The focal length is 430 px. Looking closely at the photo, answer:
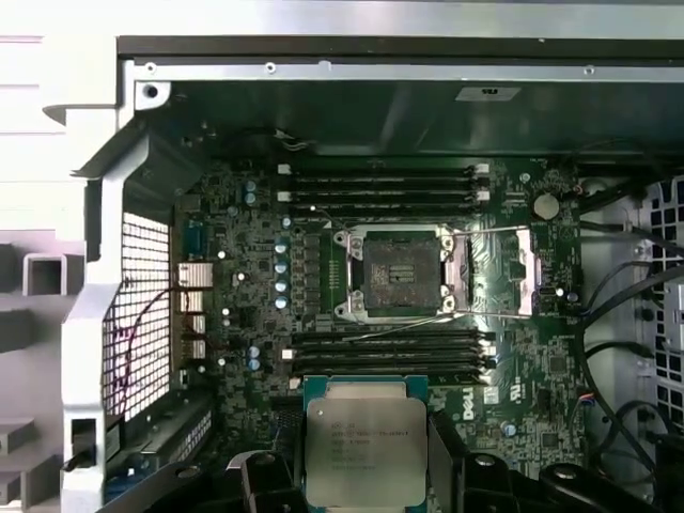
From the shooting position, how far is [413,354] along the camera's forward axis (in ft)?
1.05

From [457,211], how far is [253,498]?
0.28 metres

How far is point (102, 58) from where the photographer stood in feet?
0.57

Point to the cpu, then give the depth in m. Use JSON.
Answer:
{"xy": [366, 442], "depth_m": 0.149}

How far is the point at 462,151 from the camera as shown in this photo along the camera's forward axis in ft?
1.06

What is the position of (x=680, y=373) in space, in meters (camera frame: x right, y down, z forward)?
(0.255, 0.084, 0.314)

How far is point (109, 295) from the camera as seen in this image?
180mm

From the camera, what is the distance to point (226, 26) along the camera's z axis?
176 millimetres

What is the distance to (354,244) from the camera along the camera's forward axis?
321mm

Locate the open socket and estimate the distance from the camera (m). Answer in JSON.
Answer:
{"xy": [405, 273], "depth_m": 0.324}

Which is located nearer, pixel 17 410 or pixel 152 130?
pixel 152 130

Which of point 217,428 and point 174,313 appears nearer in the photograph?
point 174,313

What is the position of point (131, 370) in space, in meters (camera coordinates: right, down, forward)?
(-0.107, 0.056, 0.217)

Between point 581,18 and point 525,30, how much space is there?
26 mm

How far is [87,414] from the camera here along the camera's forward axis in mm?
170

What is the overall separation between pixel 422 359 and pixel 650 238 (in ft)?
0.68

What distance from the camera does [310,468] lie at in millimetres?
149

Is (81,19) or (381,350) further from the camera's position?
(381,350)

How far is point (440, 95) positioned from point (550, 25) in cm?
5.8
